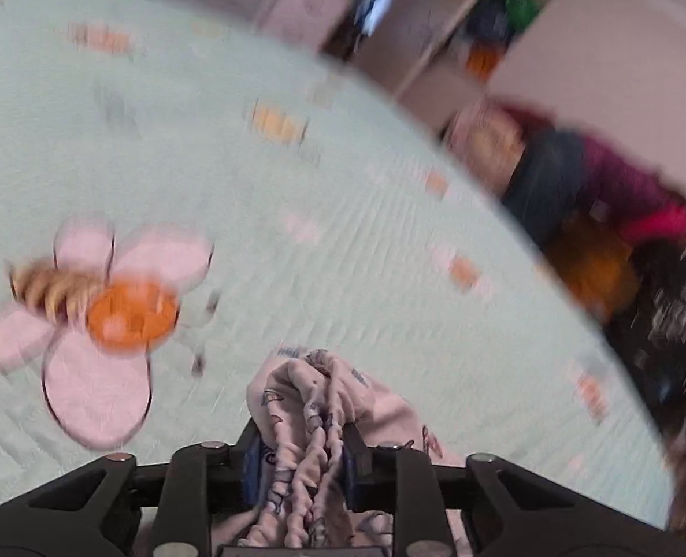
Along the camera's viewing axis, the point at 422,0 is 96.8 inches out.
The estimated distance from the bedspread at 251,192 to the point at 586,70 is 94.1 inches.
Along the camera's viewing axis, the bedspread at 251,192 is 16.0 inches out.
